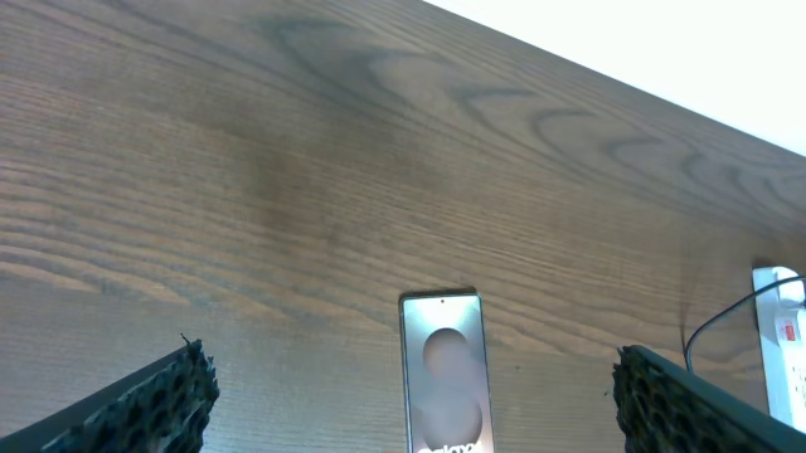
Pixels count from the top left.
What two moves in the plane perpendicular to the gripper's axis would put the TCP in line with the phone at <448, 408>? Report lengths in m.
right 0.037 and down 0.219

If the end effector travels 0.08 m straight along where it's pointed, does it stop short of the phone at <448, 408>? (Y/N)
Y

